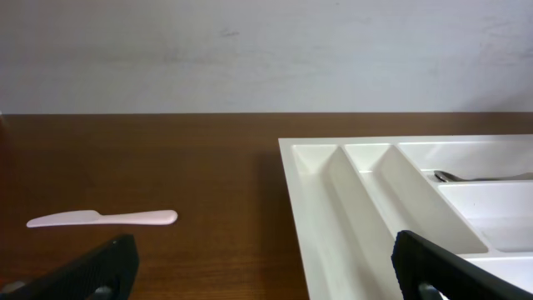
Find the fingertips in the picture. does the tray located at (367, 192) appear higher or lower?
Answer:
Higher.
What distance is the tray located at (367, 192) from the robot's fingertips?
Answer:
250 mm.
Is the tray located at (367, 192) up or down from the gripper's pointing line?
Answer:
Down.
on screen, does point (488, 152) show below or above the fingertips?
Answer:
Above.
